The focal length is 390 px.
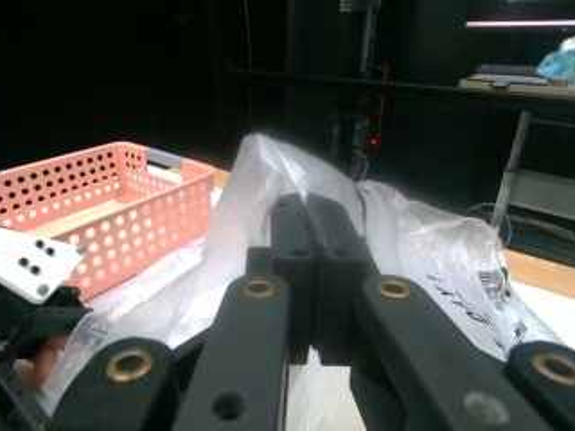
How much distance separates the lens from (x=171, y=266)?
40.0 centimetres

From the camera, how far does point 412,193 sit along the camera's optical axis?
1.953m

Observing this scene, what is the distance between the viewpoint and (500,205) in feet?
5.075

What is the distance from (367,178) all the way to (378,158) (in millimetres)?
131

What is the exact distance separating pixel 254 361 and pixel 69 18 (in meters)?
1.365

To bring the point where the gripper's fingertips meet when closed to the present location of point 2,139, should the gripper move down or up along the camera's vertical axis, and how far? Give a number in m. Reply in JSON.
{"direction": "up", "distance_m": 0.218}

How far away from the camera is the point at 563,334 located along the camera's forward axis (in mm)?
324

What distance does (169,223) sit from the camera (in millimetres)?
413

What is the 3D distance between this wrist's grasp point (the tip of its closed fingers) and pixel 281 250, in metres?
0.030

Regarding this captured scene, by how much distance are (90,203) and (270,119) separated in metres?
1.110

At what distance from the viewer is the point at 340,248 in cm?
8.2

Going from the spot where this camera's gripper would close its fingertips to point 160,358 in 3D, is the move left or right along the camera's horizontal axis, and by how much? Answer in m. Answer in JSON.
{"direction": "left", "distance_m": 0.023}

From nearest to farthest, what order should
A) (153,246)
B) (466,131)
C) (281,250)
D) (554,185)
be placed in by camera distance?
1. (281,250)
2. (153,246)
3. (554,185)
4. (466,131)

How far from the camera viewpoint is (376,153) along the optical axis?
6.798 feet

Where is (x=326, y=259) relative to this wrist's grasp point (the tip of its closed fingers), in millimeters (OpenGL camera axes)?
(3, -2, 34)

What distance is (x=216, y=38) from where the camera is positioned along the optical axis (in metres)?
1.435

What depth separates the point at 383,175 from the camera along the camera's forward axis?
6.804 feet

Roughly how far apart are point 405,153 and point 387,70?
42.6cm

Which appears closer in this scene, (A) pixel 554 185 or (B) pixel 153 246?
(B) pixel 153 246

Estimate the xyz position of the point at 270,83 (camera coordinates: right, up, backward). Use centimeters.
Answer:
(-6.0, 45.9, -135.4)

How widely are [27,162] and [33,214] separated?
2.609 ft

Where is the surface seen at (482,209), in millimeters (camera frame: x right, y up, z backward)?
(817, 26, -1667)

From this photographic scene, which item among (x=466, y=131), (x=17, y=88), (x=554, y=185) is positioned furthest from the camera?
(x=466, y=131)

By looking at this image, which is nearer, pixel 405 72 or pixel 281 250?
pixel 281 250

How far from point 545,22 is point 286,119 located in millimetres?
901

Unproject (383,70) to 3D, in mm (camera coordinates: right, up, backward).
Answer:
(478, 723, -1967)

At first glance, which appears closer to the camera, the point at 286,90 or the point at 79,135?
the point at 79,135
